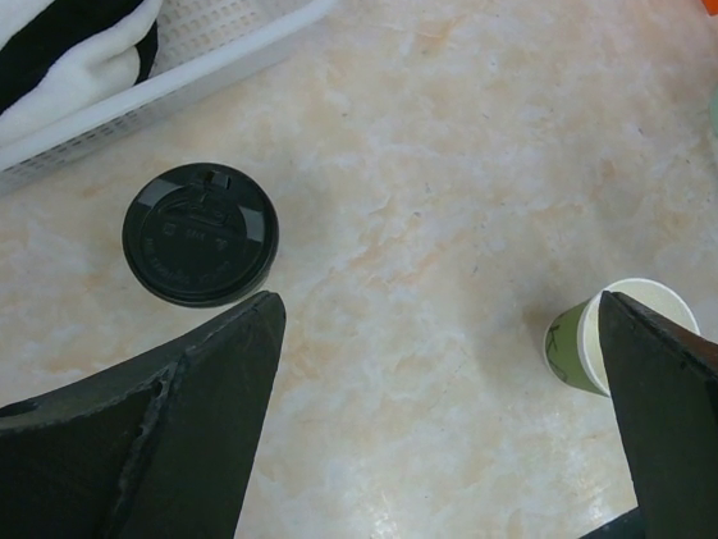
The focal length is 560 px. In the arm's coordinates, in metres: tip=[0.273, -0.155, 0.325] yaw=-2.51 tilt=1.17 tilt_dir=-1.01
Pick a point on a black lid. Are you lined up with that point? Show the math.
Black lid: pixel (201, 224)
Where the gripper would land if lowered vertically: (368, 367)
Error right in the image ~ -0.111 m
Error up in the image ~ 0.075 m
Image right, in the arm's axes = (cos(yaw), sin(yaw)) = (cos(-2.51), sin(-2.51)) = (-0.807, -0.590)
Image up, in the arm's axes = (-sin(yaw), cos(yaw)) = (0.590, -0.807)
Move = error right * image right + error up * image up = -0.111 * (-0.807, -0.590) + 0.075 * (0.590, -0.807) = (0.134, 0.005) m
New position = tip + move = (0.273, -0.155) + (0.134, 0.005) = (0.407, -0.150) m
Length of the move = sqrt(0.134**2 + 0.005**2) = 0.134 m
Lined up (within 0.02 m)? 0.134 >= 0.02, so no
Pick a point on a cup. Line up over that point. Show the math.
Cup: pixel (571, 352)
Where the gripper would land if lowered vertically: (368, 367)
Error right in the image ~ 0.138 m
Error up in the image ~ 0.008 m
Image right, in the arm's axes = (cos(yaw), sin(yaw)) = (cos(-2.51), sin(-2.51)) = (-0.807, -0.590)
Image up, in the arm's axes = (-sin(yaw), cos(yaw)) = (0.590, -0.807)
Move = error right * image right + error up * image up = 0.138 * (-0.807, -0.590) + 0.008 * (0.590, -0.807) = (-0.107, -0.088) m
New position = tip + move = (0.273, -0.155) + (-0.107, -0.088) = (0.166, -0.243) m
Length of the move = sqrt((-0.107)**2 + (-0.088)**2) = 0.139 m
Lined up before the move (within 0.02 m)? 0.139 >= 0.02, so no
